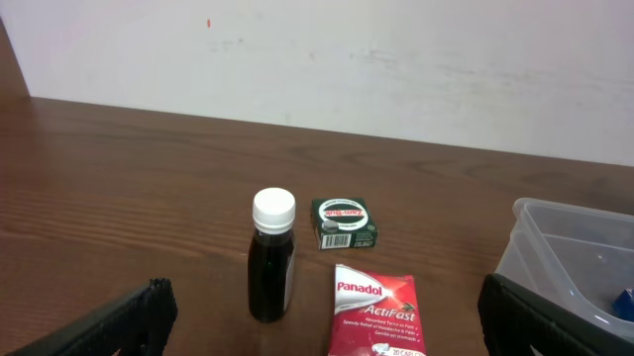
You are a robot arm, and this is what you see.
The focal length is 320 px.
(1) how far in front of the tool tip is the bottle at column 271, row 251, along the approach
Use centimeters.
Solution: It's 11.2 centimeters.
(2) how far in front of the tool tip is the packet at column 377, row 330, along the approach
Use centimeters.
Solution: It's 9.0 centimeters.
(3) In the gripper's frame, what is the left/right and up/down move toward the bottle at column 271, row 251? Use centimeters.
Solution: Aligning the claw with the bottle at column 271, row 251 in the end effector's frame takes 3.3 centimeters to the left and 7.5 centimeters down.
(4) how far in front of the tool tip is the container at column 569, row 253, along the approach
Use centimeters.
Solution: It's 17.9 centimeters.
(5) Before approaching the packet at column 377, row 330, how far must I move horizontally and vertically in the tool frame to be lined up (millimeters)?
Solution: Aligning the claw with the packet at column 377, row 330 in the gripper's own frame takes 43 millimeters to the right and 130 millimeters down.
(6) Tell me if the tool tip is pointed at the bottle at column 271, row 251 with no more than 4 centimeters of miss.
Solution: No.
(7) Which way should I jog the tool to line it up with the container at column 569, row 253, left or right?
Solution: The answer is right.
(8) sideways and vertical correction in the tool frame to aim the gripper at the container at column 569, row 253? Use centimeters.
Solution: Go 24.6 centimeters to the right and 13.2 centimeters down.
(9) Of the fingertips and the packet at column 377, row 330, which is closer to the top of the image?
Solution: The fingertips are closer to the top edge than the packet at column 377, row 330.
